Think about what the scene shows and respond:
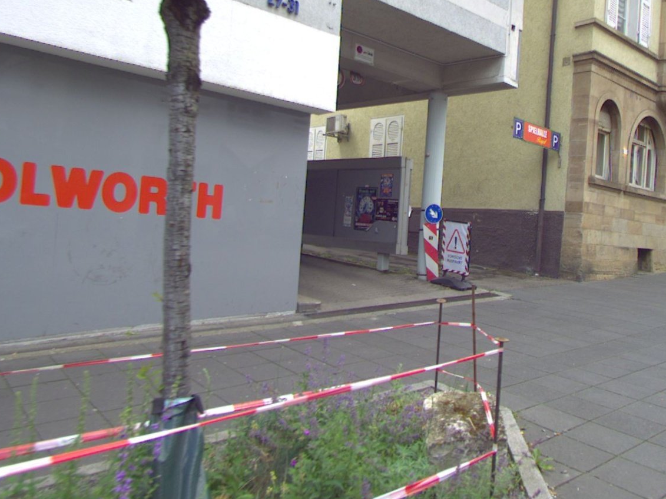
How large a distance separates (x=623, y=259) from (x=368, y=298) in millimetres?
7308

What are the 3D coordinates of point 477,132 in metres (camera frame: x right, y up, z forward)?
(3.52, 2.74, 13.89)

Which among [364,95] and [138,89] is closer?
[138,89]

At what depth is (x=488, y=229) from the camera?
13536mm

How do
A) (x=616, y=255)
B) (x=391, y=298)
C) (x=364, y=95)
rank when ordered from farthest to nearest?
1. (x=616, y=255)
2. (x=364, y=95)
3. (x=391, y=298)

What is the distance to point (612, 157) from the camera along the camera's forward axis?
12723 mm

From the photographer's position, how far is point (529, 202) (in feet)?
41.9

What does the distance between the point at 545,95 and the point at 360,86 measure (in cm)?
420

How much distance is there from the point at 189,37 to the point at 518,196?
1170 centimetres

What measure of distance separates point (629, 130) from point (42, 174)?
39.1ft

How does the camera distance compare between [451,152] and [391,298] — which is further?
[451,152]

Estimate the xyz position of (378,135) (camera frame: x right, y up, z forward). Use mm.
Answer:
(1330, 3188, 16688)

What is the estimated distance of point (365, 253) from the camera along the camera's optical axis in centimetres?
1401

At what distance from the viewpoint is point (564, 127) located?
12.1 m

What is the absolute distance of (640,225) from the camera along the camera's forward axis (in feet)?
43.7

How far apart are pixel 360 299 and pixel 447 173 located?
23.6ft

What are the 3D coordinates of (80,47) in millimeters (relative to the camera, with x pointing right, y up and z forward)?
(-2324, 1800, 5417)

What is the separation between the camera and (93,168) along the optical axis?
5.88m

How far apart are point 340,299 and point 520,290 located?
137 inches

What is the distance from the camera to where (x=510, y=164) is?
1315 cm

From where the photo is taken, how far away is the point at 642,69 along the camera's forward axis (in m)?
13.0

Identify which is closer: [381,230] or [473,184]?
[381,230]

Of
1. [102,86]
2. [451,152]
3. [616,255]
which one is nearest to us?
[102,86]
